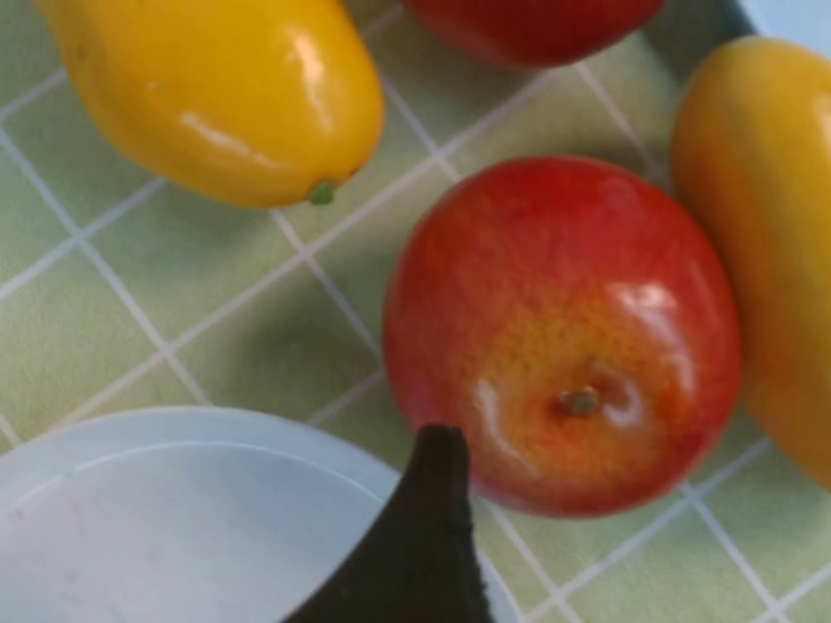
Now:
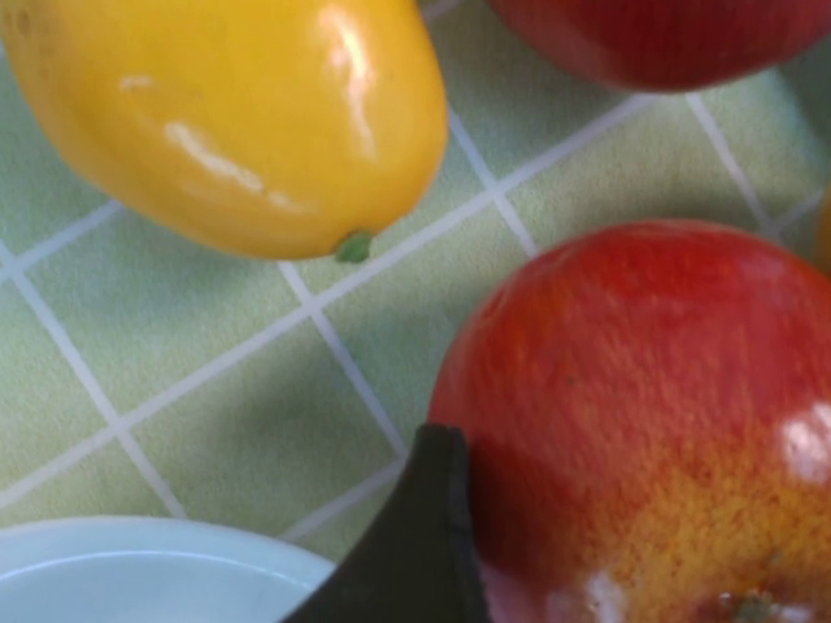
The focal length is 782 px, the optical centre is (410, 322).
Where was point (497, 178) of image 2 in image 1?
[439, 145]
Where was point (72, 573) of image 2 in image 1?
[137, 460]
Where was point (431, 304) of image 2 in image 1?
[395, 245]
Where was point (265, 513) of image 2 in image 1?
[279, 412]
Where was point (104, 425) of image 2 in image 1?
[155, 350]
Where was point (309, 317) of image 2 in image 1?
[304, 261]
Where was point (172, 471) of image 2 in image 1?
[207, 384]
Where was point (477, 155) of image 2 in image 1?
[422, 129]
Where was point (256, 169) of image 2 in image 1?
[245, 138]
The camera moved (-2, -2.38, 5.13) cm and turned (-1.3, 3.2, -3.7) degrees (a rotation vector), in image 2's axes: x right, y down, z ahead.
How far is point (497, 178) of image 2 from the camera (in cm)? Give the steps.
In image 1: (439, 145)
Lens distortion: small
Corrected for the turn = (439, 145) rotated by (1.3, -3.2, 3.7) degrees = (407, 127)
Shift in x = 407 - 497 = -90 px
Pixels from centre = 407 - 410 = -3 px
Depth = (focal length * move right - pixels from centre * move ahead) / shift = (782 * (-2) - (-3) * 5.13) / (-90) = (-1564 - (-15.39)) / (-90) = -1548.61 / (-90) = 17.2 cm
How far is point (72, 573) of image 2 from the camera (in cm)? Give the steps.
In image 1: (137, 460)
Lens distortion: small
Corrected for the turn = (137, 460) rotated by (1.3, -3.2, 3.7) degrees = (80, 425)
Shift in y = 425 - 573 = -148 px
Pixels from centre = 425 - 322 = 103 px
Depth = (focal length * move down - pixels from centre * move ahead) / shift = (782 * (-2.38) - 103 * 5.13) / (-148) = (-1861.16 - 528.39) / (-148) = -2389.55 / (-148) = 16.1 cm
